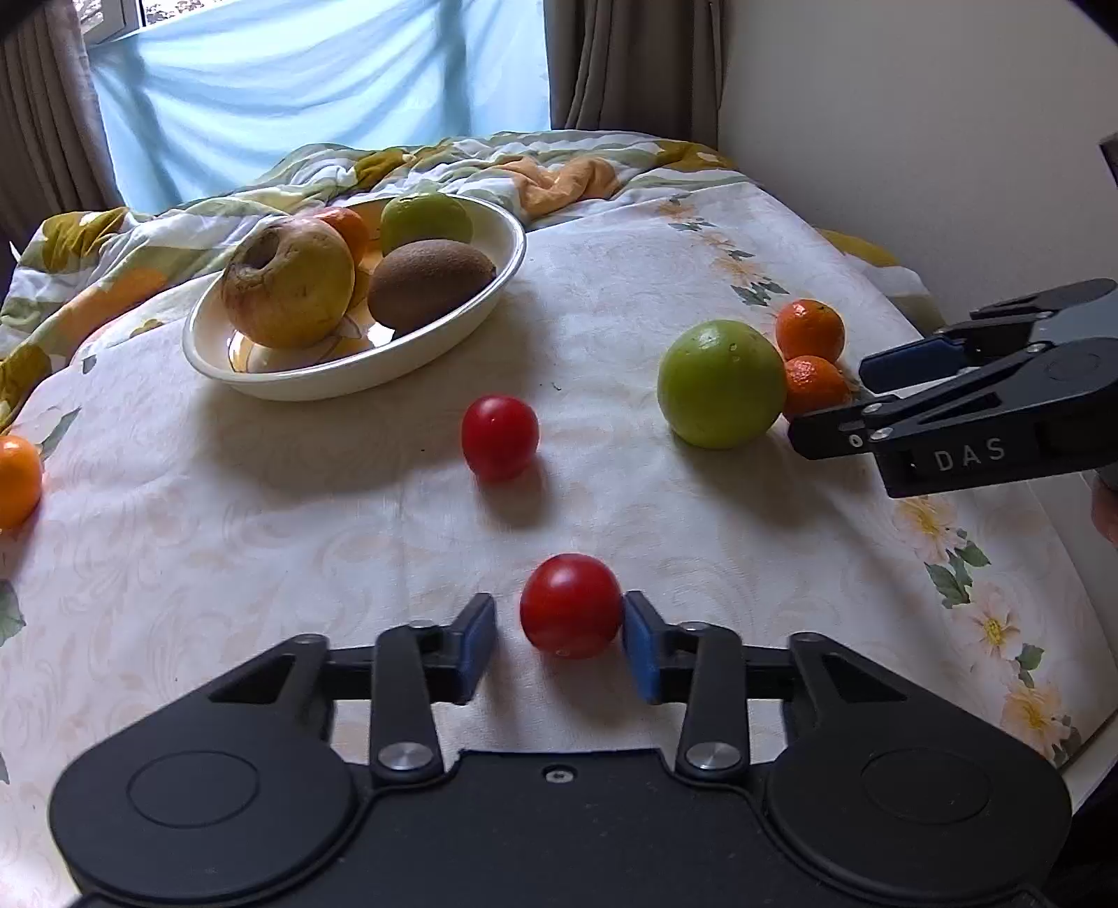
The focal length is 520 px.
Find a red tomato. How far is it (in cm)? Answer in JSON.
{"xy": [571, 605], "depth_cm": 13.4}
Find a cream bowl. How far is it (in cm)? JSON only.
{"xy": [336, 367], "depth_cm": 18.8}
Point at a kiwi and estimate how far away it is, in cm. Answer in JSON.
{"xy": [432, 285], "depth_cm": 21.6}
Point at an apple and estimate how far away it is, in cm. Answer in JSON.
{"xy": [288, 281], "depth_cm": 19.9}
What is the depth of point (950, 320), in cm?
60.7
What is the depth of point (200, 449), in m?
0.21
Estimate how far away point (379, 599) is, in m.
0.17
